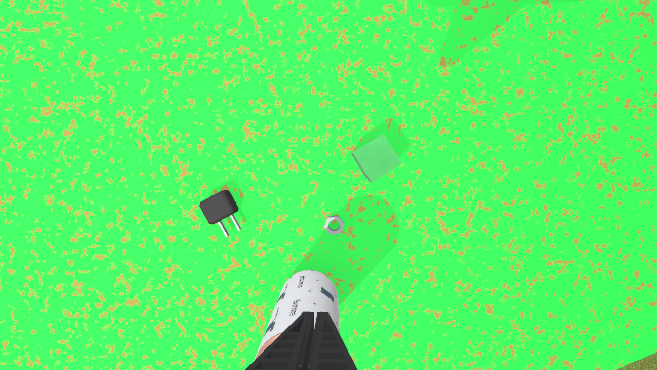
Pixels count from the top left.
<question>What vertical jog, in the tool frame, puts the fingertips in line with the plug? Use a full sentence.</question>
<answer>On the wrist cam picture, the plug is away from where the fingers aim, vertically, by 0.4 inches up.</answer>
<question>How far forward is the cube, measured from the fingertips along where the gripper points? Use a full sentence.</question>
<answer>The along-axis distance from the fingertips to the cube works out to 7.7 inches.</answer>
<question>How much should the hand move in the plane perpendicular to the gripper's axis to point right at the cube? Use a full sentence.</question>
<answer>The end effector points straight at the cube after shifting 1.4 inches to the right and 2.1 inches up.</answer>
